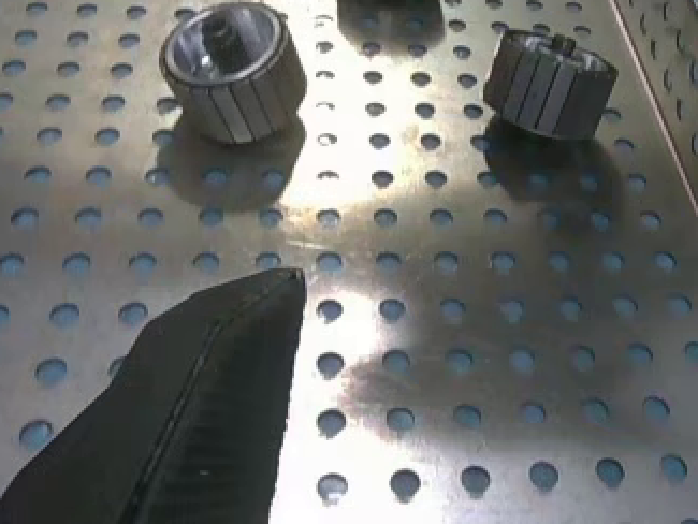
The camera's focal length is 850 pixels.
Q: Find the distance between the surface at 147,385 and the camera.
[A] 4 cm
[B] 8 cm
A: B
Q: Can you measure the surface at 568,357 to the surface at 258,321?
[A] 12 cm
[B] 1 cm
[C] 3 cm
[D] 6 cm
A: A
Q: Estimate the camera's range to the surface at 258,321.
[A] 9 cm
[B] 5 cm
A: A
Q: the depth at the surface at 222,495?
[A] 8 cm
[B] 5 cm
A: A
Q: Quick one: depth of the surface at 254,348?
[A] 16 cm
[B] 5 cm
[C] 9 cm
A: C
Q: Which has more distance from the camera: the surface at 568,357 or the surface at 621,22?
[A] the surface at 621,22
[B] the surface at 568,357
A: A
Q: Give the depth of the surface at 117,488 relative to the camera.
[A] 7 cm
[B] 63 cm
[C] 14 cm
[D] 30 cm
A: A
